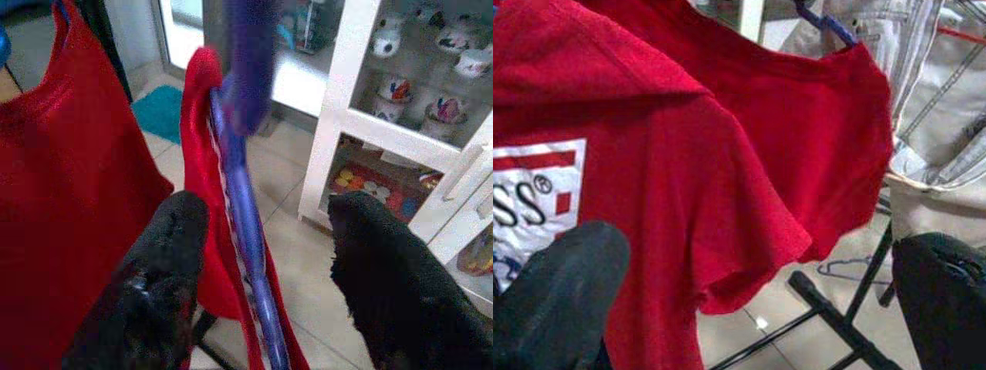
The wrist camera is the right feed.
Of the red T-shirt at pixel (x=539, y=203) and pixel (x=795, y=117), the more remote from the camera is pixel (x=795, y=117).
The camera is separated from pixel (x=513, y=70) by 0.230 metres.
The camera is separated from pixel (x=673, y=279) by 0.339 metres.
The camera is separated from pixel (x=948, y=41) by 0.604 metres.
